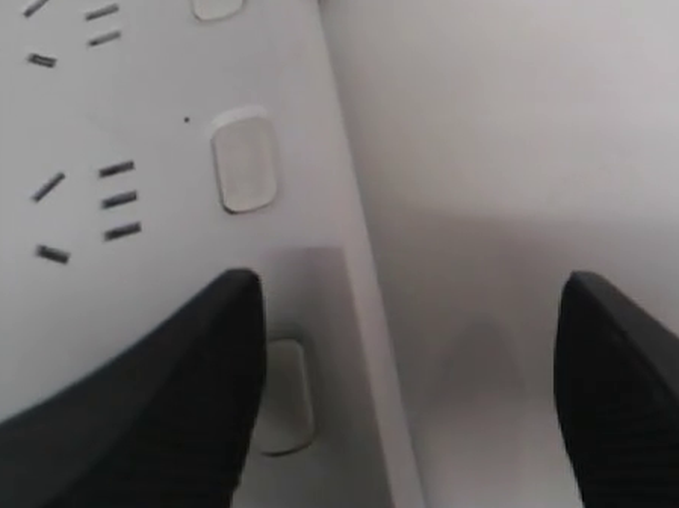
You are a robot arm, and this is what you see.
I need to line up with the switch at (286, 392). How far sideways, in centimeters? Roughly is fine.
left: 2 cm
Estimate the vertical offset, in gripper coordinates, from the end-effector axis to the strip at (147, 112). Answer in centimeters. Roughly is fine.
up: 3 cm
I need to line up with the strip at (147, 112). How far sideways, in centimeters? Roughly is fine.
left: 5 cm
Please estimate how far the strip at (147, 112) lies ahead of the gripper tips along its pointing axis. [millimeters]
about 39 mm
